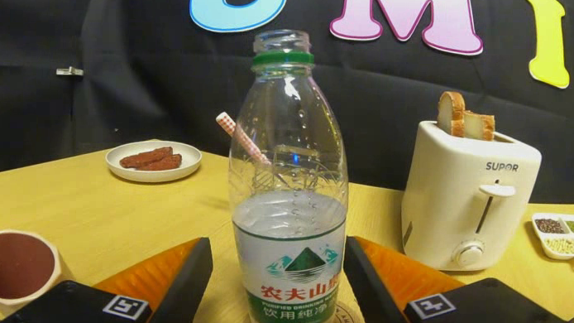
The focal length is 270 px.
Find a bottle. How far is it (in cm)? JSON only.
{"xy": [287, 182], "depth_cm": 10.9}
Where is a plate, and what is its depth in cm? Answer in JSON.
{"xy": [129, 149], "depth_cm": 55.7}
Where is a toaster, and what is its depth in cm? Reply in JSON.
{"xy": [471, 180], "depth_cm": 18.3}
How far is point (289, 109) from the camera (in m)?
0.11
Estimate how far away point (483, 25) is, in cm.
41.8
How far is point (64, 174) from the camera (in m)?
0.42
